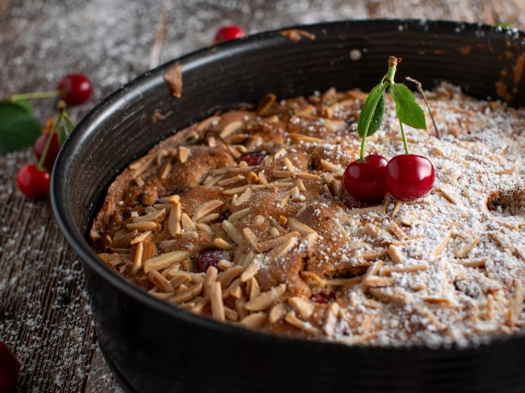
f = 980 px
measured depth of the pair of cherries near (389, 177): 43.7 cm.
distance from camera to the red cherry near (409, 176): 43.3 cm.
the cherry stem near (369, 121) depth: 43.8 cm.
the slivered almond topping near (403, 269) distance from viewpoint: 41.5 cm.
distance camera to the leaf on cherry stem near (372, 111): 43.7 cm.
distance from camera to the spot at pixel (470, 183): 46.6 cm.
